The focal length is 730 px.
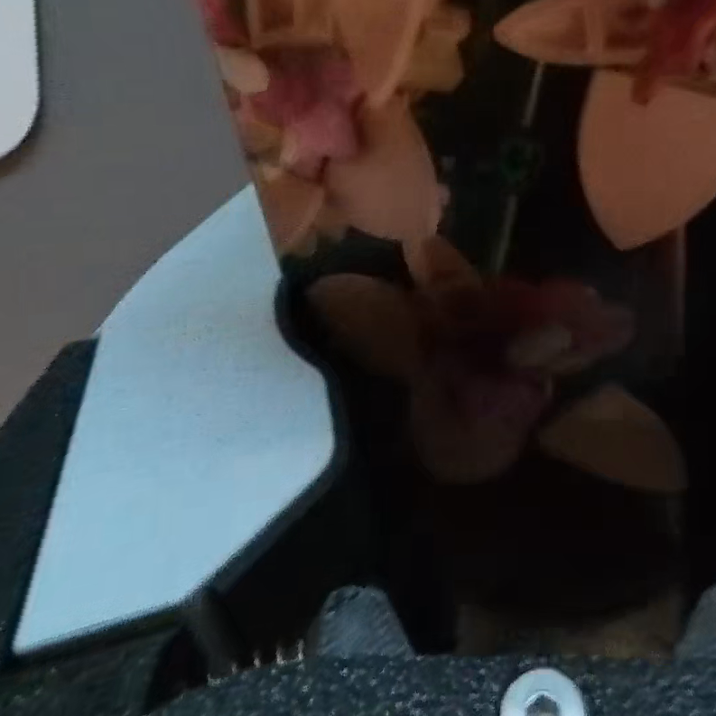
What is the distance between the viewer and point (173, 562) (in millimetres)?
74

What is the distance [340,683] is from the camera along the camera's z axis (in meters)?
0.059

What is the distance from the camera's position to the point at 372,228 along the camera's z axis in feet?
0.274

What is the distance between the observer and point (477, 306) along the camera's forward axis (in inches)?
3.40

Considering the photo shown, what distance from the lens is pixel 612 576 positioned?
108 millimetres

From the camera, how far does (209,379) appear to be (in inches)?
3.56

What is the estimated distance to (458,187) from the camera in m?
0.077

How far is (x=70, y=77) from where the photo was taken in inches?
12.93

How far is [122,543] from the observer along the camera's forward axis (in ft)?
0.253
